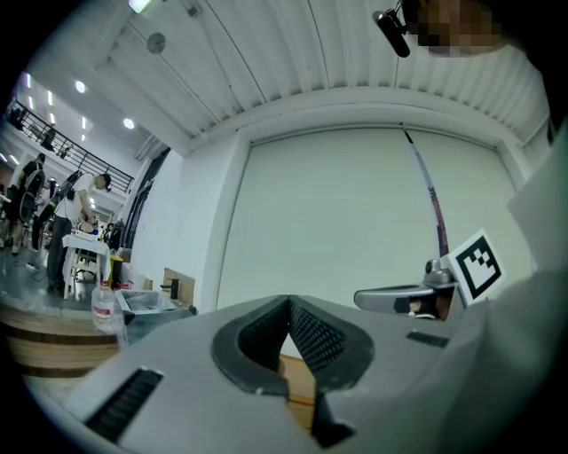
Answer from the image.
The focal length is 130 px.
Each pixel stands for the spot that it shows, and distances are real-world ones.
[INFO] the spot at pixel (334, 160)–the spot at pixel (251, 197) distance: 821 mm
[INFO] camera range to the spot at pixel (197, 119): 1386 mm
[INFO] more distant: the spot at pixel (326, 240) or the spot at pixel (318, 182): the spot at pixel (318, 182)
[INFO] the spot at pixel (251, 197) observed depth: 1221 mm
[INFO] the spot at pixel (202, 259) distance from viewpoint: 949 mm
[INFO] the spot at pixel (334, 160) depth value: 1064 mm
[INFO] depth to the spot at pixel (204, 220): 1076 mm
